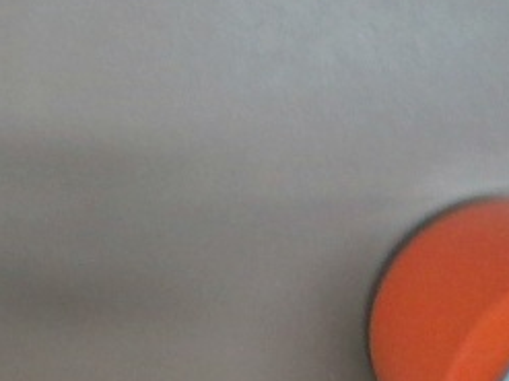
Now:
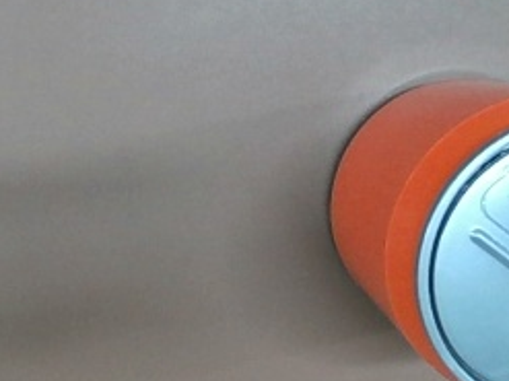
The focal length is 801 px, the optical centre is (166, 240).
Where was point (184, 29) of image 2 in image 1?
[247, 94]
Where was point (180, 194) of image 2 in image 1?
[211, 269]
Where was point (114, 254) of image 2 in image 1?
[129, 320]
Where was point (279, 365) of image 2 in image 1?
out of view
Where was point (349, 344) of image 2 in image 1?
out of view
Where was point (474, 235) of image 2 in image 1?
out of view
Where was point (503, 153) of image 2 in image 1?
out of view
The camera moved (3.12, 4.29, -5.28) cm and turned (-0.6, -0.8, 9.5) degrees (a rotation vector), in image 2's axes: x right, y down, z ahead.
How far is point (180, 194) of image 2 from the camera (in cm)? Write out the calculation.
In image 1: (211, 269)
Lens distortion: small
With the camera's turn undone = (211, 269) rotated by (0.6, 0.8, -9.5) degrees = (226, 252)
Parallax in y = 252 - 194 = 58 px
Pixels from centre = 252 - 240 = 12 px
Depth = (focal length * move down - pixels from centre * move ahead) / parallax = (801 * 4.29 - 12 * (-5.28)) / 58 = (3436.29 - (-63.36)) / 58 = 3499.65 / 58 = 60.3 cm
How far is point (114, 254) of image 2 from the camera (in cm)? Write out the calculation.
In image 1: (129, 320)
Lens distortion: small
With the camera's turn undone = (129, 320) rotated by (0.6, 0.8, -9.5) degrees = (153, 316)
Parallax in y = 316 - 254 = 62 px
Pixels from centre = 316 - 240 = 76 px
Depth = (focal length * move down - pixels from centre * move ahead) / parallax = (801 * 4.29 - 76 * (-5.28)) / 62 = (3436.29 - (-401.28)) / 62 = 3837.57 / 62 = 61.9 cm
